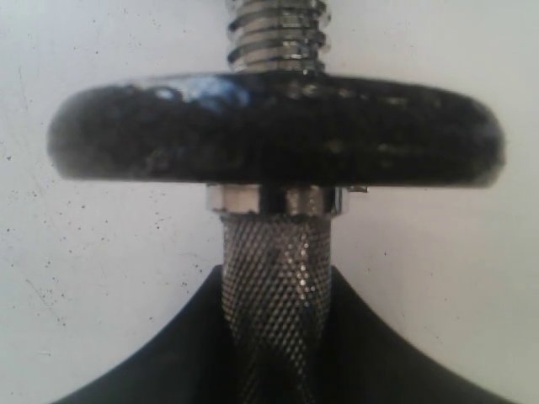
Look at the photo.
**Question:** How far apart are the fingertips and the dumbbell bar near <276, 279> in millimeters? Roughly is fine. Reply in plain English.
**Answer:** The straight-line distance between the gripper tips and the dumbbell bar near <276, 279> is 41 mm.

